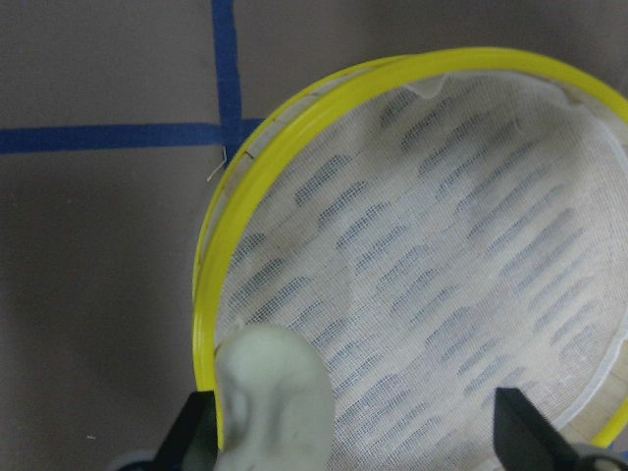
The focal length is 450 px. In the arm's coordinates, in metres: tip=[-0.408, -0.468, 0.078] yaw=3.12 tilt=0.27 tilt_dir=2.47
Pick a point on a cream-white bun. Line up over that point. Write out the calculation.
Cream-white bun: pixel (276, 402)
Where the gripper would land: (317, 328)
Offset right in the image ≈ -0.025 m
Offset up in the image ≈ -0.008 m
Image right, in the arm's axes = (cos(yaw), sin(yaw)) = (cos(3.12), sin(3.12)) = (-1.000, 0.022)
Image up, in the arm's axes = (-sin(yaw), cos(yaw)) = (-0.022, -1.000)
Move = offset right · image right + offset up · image up = -0.025 · (-1.000, 0.022) + (-0.008) · (-0.022, -1.000) = (0.025, 0.007) m
New position = tip + move = (-0.408, -0.468) + (0.025, 0.007) = (-0.383, -0.461) m
Distance to move = √(0.025² + 0.007²) = 0.026 m
Lined up before the move (within 0.02 m)? 0.026 ≥ 0.02, so no
